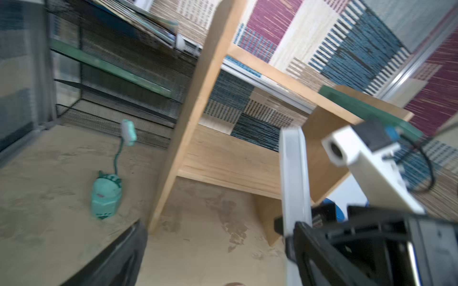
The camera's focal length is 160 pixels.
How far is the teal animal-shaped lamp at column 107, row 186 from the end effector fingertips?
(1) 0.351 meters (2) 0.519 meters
(1)
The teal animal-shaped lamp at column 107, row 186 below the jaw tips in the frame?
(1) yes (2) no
(2)
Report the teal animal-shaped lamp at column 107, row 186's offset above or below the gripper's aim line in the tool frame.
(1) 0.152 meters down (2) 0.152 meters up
(1)
